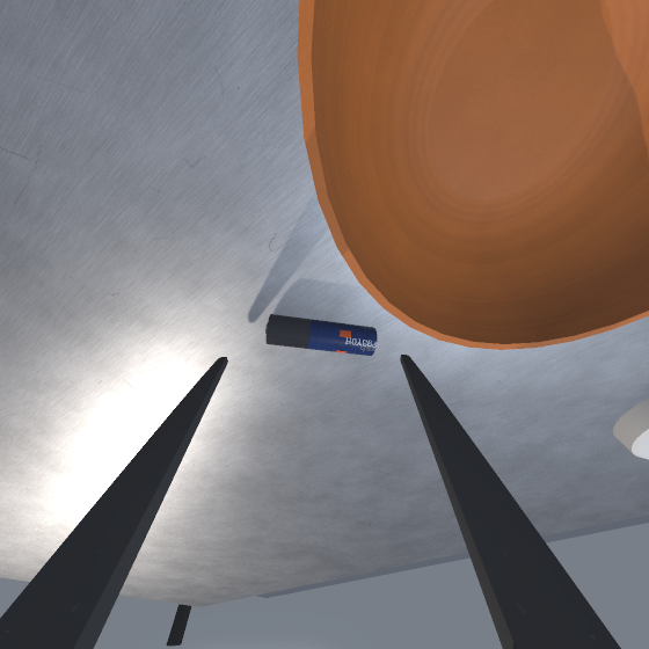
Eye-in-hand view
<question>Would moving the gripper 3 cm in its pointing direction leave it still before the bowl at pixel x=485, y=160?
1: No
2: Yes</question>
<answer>1</answer>
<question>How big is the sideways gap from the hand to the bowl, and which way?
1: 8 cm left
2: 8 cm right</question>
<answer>2</answer>
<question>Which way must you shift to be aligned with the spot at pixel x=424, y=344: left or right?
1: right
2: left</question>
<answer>1</answer>
